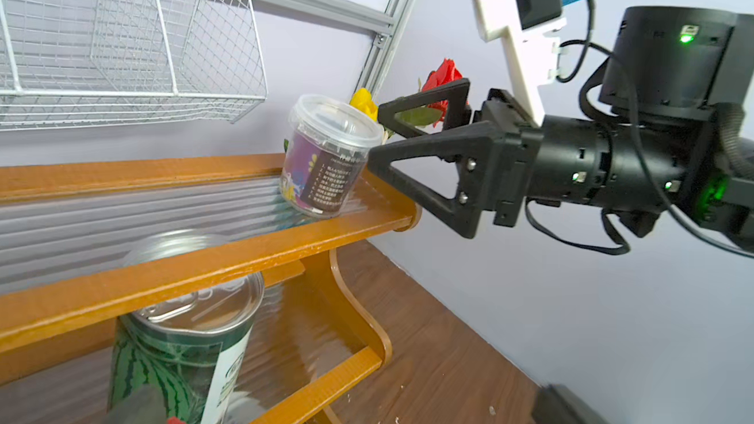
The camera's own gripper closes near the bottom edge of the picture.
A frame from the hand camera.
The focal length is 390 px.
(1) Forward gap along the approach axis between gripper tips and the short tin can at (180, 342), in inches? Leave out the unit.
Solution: 2.9
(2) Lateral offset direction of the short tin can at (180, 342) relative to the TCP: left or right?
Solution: left
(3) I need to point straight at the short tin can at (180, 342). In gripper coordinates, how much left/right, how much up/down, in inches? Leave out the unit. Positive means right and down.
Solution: -3.1, 2.3
